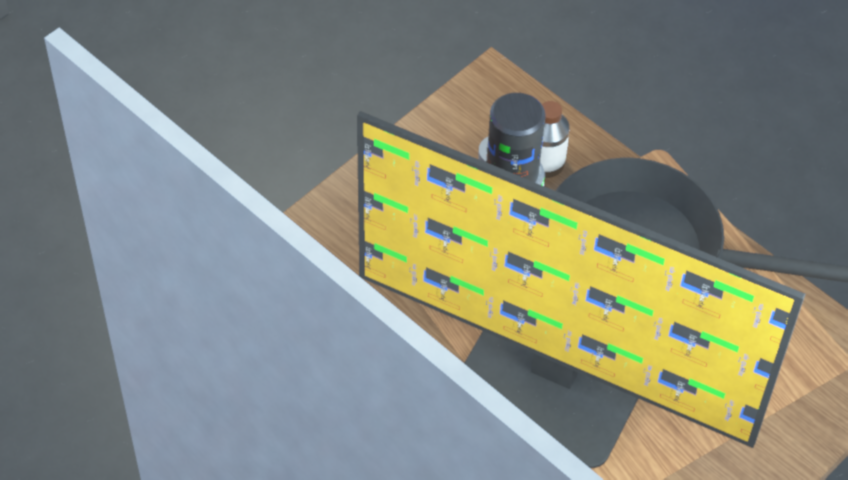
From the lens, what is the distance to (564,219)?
7.041 ft

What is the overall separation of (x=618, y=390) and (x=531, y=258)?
0.294 metres

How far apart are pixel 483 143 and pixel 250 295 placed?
28.32 inches

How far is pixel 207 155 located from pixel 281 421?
1.334 ft

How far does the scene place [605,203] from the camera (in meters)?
2.618

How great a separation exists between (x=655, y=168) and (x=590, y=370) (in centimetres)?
37.3

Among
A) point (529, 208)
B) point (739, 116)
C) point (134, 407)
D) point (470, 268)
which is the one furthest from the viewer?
point (739, 116)

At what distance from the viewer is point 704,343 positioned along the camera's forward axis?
2.203 meters

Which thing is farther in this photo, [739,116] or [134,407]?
[739,116]

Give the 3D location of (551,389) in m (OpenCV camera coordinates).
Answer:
(0.162, 0.191, 2.442)

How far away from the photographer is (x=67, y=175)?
339.8 cm

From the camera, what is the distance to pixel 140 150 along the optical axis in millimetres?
1988

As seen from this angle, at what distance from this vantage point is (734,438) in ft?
7.640

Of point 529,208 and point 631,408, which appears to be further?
point 631,408

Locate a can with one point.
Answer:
[516, 134]

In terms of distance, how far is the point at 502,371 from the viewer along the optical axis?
2456mm

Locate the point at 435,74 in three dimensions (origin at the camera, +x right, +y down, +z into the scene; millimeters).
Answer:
(21, -306, 3546)

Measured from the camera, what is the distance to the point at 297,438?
85.95 inches
